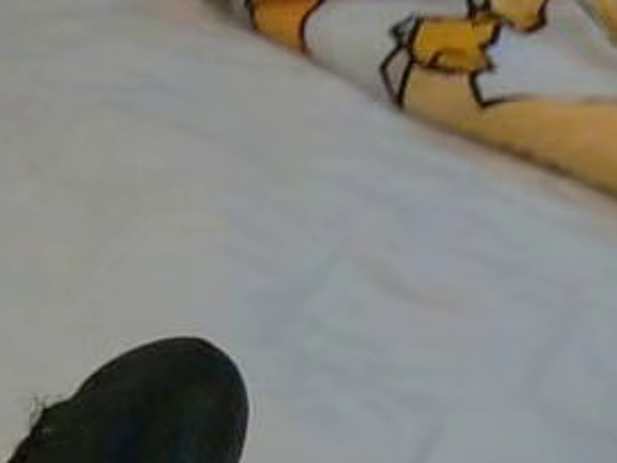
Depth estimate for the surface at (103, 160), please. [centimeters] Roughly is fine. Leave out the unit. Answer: 58
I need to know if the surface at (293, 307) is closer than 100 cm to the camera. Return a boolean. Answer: True
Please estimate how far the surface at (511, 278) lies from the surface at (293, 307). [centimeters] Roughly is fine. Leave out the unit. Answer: 11
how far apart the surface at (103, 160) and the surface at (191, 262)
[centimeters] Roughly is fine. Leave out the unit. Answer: 12
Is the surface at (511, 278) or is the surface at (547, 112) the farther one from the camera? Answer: surface at (547, 112)
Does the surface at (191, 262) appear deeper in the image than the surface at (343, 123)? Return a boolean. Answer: False
